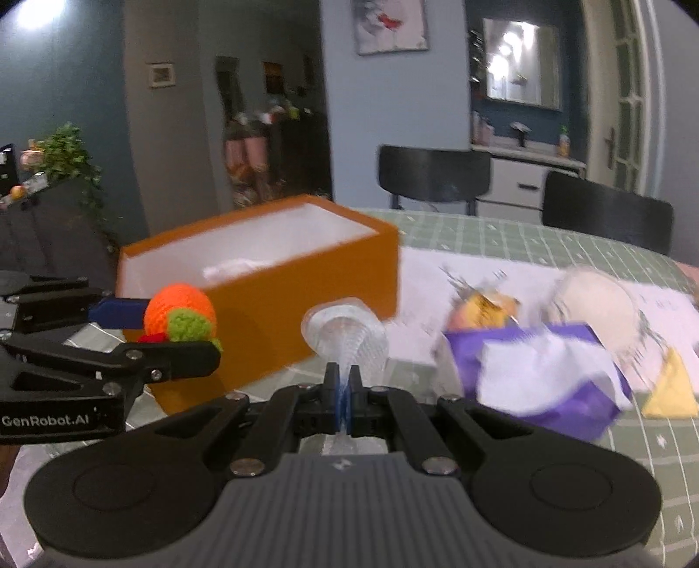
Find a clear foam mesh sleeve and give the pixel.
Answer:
(350, 337)

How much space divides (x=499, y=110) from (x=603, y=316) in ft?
7.322

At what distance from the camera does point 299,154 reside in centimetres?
309.7

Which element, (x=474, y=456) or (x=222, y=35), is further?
(x=222, y=35)

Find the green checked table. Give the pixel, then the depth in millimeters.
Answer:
(503,236), 598 millimeters

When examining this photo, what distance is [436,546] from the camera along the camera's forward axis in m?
0.035

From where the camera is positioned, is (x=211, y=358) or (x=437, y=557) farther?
(x=211, y=358)

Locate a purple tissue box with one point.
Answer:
(538,380)

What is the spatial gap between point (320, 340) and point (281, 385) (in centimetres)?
18.4

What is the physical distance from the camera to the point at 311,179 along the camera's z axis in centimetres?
336.8

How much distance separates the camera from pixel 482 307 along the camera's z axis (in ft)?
1.152

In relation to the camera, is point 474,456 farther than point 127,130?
No

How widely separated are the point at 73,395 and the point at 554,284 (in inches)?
21.69

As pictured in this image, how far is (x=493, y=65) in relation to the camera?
1707 mm

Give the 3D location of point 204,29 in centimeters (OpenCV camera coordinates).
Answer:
(-120.2, -226.9, 191.9)

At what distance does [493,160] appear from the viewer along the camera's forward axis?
1731 mm

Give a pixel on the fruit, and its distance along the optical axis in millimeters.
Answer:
(179, 313), 142 millimeters

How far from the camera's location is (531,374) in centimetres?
18.4

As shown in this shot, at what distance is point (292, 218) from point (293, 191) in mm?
2854

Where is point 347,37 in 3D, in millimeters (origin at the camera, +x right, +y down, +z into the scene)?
(18, -1593, 1573)

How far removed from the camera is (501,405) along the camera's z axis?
167 millimetres

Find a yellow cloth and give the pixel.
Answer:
(673, 389)
